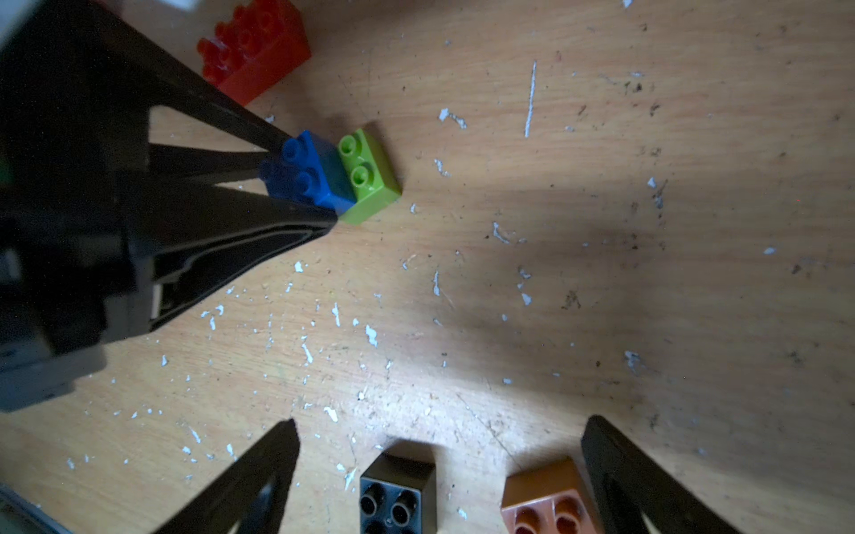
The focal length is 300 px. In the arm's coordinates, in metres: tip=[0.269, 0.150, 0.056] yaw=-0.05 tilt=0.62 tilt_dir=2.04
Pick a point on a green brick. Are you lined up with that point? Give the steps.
Green brick: pixel (372, 180)
Spot straight below the gripper: (468, 385)
Offset right in the image ≈ -0.042 m
Offset up in the image ≈ 0.091 m
Image right, in the arm's axes = (cos(yaw), sin(yaw)) = (cos(-0.05), sin(-0.05)) = (0.999, -0.050)
Image up, in the arm's axes = (-sin(yaw), cos(yaw)) = (0.050, 0.999)
Move = offset right × image right + offset up × image up = -0.042 × (0.999, -0.050) + 0.091 × (0.050, 0.999) = (-0.037, 0.093) m
Goal = tip + move = (0.269, 0.150) + (-0.037, 0.093) = (0.232, 0.243) m
Length of the move = √((-0.037)² + 0.093²) = 0.100 m
Lined up (within 0.02 m)? 0.100 ≥ 0.02, so no
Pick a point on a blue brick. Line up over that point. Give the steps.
Blue brick: pixel (307, 176)
Spot straight below the gripper: (468, 385)
Offset right in the image ≈ -0.065 m
Offset up in the image ≈ 0.089 m
Image right, in the arm's axes = (cos(yaw), sin(yaw)) = (cos(-0.05), sin(-0.05)) = (0.999, -0.050)
Image up, in the arm's axes = (-sin(yaw), cos(yaw)) = (0.050, 0.999)
Move = offset right × image right + offset up × image up = -0.065 × (0.999, -0.050) + 0.089 × (0.050, 0.999) = (-0.060, 0.092) m
Goal = tip + move = (0.269, 0.150) + (-0.060, 0.092) = (0.209, 0.242) m
Length of the move = √((-0.060)² + 0.092²) = 0.110 m
Lined up to begin with (within 0.02 m)? 0.110 ≥ 0.02, so no
